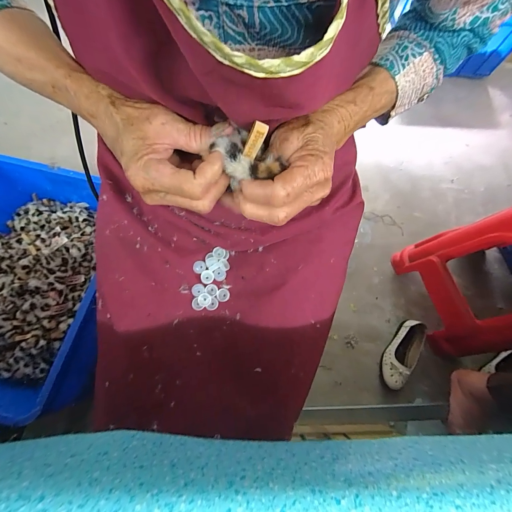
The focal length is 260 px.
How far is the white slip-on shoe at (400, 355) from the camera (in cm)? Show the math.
Opposite edges: (421, 321), (386, 385)
Actual size parallel to the image plane ≈ 24.3 cm
Size in pixels = sqrt((421 - 386)^2 + (385 - 321)^2) = 73 px
Depth = focal length * actual size / size in pixels = 260 * 24.3 / 73 = 86.5 cm
